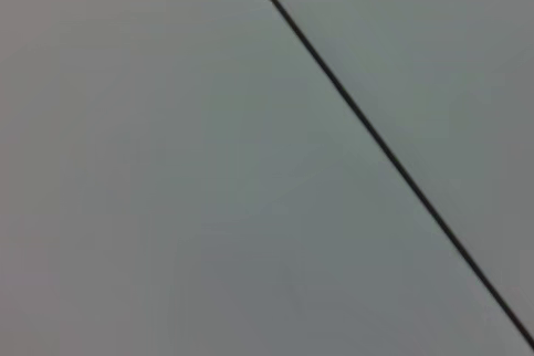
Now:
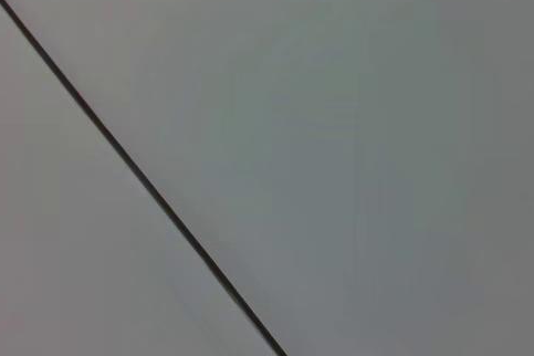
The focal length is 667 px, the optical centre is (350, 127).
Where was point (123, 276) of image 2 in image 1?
[260, 90]
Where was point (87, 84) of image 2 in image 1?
out of view
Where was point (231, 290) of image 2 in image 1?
[354, 108]
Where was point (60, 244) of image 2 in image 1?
[206, 59]
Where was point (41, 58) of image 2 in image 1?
out of view
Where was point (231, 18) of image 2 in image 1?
out of view
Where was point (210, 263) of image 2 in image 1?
[336, 83]
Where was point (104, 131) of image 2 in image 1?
out of view
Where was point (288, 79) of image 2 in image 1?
out of view
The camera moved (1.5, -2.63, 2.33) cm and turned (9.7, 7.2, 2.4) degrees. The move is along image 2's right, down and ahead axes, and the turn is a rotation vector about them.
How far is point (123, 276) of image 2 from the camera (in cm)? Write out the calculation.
Same point in image 1: (260, 90)
Lens distortion: small
Without the rotation = (260, 90) rotated by (-9.7, -7.2, -2.4) degrees = (173, 210)
Shift in y = 210 − 276 = -66 px
Pixels from centre = 210 − 127 = 83 px
Depth = (focal length × move down − pixels from centre × move ahead) / shift = (667 × (-2.63) − 83 × 2.33) / (-66) = (-1754.21 − 193.39) / (-66) = -1947.6 / (-66) = 29.5 cm
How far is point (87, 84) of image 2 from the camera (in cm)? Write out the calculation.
Same point in image 1: out of view, so can't triangulate
Estimated depth ≈ 32.0 cm
